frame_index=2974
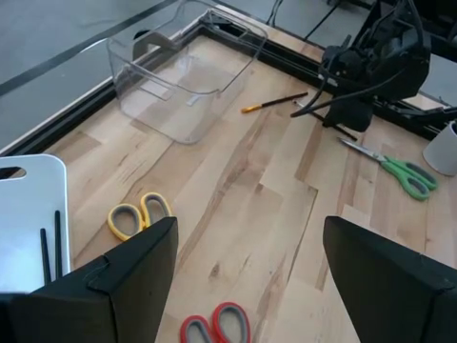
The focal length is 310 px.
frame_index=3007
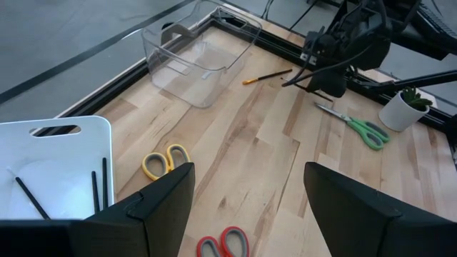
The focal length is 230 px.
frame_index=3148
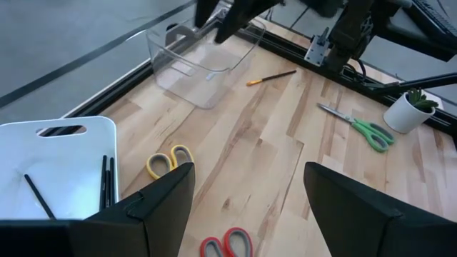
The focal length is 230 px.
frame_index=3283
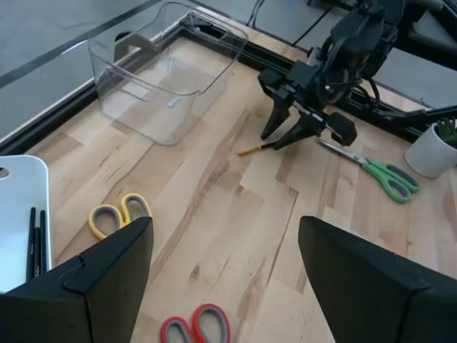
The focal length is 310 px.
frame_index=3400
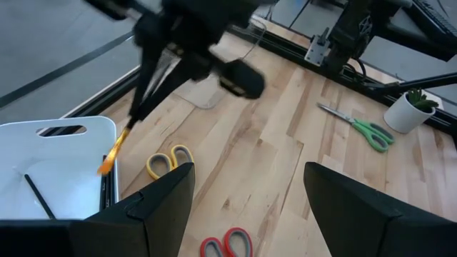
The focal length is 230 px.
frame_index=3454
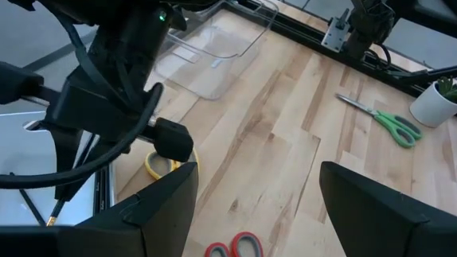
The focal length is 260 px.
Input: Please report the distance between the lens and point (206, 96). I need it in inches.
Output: 19 inches
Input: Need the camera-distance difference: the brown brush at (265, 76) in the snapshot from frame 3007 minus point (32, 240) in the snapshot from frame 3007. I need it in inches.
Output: 22 inches
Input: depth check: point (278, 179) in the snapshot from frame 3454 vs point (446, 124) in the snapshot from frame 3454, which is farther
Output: point (446, 124) in the snapshot from frame 3454
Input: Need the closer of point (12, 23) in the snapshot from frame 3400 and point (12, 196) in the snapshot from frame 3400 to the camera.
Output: point (12, 196) in the snapshot from frame 3400
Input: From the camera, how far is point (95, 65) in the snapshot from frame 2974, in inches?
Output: 75 inches
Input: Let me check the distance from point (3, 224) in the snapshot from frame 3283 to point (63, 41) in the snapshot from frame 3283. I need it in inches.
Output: 82 inches
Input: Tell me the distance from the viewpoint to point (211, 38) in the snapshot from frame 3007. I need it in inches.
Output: 26 inches
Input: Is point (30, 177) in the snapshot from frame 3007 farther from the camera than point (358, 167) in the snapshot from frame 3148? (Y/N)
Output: N
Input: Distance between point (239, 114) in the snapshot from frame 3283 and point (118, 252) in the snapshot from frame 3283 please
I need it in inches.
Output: 20 inches
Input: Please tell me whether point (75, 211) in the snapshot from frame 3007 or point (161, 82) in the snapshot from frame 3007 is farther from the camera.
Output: point (161, 82) in the snapshot from frame 3007
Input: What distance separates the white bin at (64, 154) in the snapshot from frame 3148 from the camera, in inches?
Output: 13 inches
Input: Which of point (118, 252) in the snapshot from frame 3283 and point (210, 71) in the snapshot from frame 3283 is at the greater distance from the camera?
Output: point (210, 71) in the snapshot from frame 3283
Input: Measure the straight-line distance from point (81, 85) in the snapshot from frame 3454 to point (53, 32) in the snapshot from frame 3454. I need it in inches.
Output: 77 inches
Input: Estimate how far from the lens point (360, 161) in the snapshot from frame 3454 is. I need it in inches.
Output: 18 inches
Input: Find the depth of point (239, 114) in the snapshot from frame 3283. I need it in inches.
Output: 23 inches
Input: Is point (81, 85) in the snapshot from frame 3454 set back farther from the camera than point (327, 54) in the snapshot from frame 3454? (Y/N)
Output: N
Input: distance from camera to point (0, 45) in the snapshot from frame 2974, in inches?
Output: 72 inches
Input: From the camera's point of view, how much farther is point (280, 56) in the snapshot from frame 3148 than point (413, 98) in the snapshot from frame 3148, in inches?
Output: 5 inches
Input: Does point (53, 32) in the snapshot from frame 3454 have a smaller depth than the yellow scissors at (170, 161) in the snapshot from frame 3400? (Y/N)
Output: N
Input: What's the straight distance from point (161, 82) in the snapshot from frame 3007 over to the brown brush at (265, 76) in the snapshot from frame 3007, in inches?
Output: 10 inches
